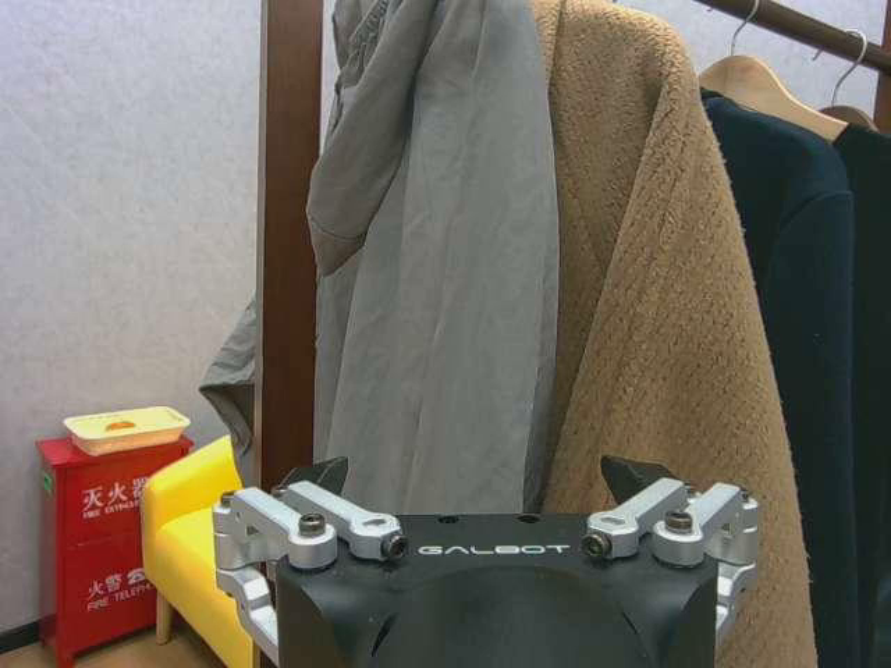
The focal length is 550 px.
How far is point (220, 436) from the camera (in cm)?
191.9
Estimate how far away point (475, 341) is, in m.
0.20
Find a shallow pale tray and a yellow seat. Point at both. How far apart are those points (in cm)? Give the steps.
Shallow pale tray: pixel (125, 429), depth ≈ 157.2 cm
Yellow seat: pixel (194, 536), depth ≈ 147.6 cm
Offset across the image ≈ 36.5 cm
Depth offset = 157.2 - 147.6 = 9.6 cm
Distance = √(offset across the image² + depth offset²) = √(36.5² + 9.6²) = 37.7 cm
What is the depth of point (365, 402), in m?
0.31
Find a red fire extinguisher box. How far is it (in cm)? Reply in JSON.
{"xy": [91, 555], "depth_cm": 150.4}
